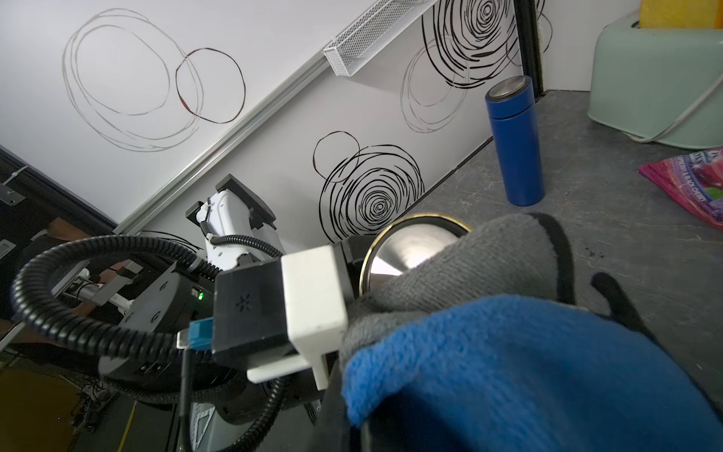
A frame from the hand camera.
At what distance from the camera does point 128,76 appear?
43.0 cm.

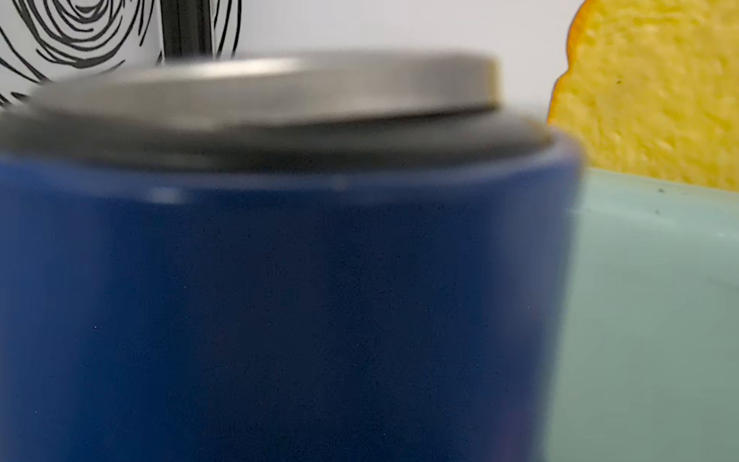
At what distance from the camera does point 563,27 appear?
33.3 cm.

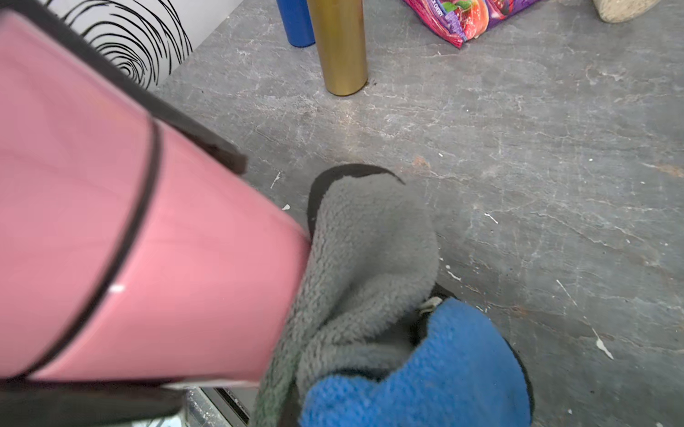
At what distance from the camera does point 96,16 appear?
47.3 cm.

